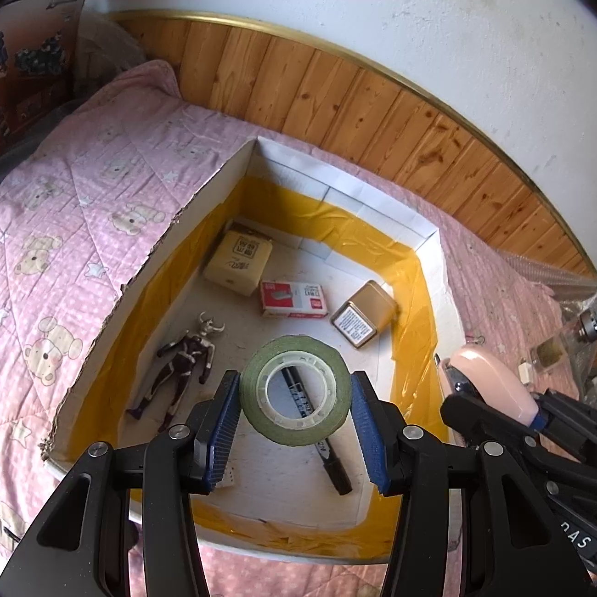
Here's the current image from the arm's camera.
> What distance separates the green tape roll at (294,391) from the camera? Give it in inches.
The depth is 9.6in.
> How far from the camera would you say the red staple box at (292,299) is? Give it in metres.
Approximately 0.289m.
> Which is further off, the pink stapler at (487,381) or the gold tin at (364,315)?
That would be the gold tin.
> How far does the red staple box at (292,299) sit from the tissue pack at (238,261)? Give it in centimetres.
Around 6.6cm.
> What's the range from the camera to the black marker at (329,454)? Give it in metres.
It's roughly 0.221m from the lens.
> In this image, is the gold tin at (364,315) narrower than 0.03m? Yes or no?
No.
